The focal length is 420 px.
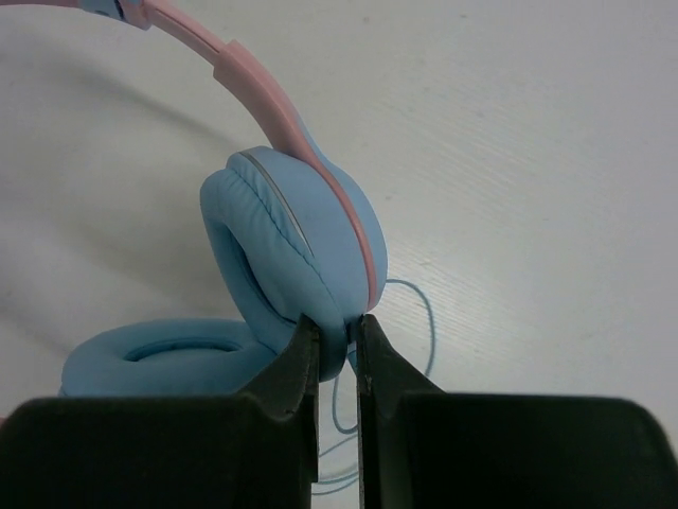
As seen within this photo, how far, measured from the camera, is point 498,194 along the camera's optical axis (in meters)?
0.303

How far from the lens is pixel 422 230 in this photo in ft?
0.978

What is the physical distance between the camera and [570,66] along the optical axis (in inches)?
12.19

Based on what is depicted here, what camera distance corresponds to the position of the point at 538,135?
30.7 centimetres

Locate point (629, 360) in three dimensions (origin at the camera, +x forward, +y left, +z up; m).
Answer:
(0.312, -0.220, -0.080)

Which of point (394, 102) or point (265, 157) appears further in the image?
point (394, 102)

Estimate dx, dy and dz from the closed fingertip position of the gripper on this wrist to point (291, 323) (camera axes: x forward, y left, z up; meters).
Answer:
(0.005, 0.016, -0.002)

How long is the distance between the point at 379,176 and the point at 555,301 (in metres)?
0.160

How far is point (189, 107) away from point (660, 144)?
0.352 meters

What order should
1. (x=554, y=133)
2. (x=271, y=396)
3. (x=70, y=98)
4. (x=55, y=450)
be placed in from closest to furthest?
1. (x=55, y=450)
2. (x=271, y=396)
3. (x=70, y=98)
4. (x=554, y=133)

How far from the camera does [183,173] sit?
28.2 centimetres

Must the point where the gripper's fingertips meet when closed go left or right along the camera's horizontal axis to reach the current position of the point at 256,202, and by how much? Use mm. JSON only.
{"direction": "left", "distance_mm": 27}

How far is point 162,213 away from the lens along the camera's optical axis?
11.06 inches

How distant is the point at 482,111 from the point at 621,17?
0.135 m

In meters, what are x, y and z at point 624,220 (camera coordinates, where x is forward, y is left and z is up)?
(0.313, -0.216, 0.027)

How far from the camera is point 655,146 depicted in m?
0.316

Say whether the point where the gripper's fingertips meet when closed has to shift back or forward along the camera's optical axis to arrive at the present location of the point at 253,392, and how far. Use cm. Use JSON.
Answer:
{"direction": "back", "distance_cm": 6.8}

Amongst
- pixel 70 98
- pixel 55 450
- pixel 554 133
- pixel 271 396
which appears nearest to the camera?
pixel 55 450

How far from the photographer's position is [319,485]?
0.223 ft

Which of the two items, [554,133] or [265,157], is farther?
[554,133]

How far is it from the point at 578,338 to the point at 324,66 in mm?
272

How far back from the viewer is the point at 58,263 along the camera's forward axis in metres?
0.274

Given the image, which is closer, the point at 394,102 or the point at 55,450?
the point at 55,450

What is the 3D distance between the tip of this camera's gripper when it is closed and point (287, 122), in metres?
0.082

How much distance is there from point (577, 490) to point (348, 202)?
0.444 ft

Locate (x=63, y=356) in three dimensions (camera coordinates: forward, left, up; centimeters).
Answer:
(27.4, 18.3, -6.7)

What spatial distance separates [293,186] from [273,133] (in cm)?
3.8
